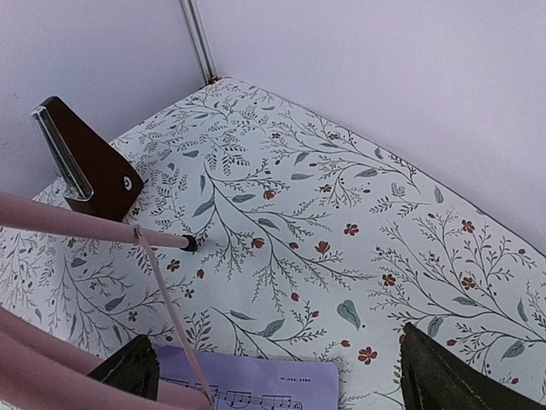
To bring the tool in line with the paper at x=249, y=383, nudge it left.
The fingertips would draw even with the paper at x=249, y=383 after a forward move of 76 mm.
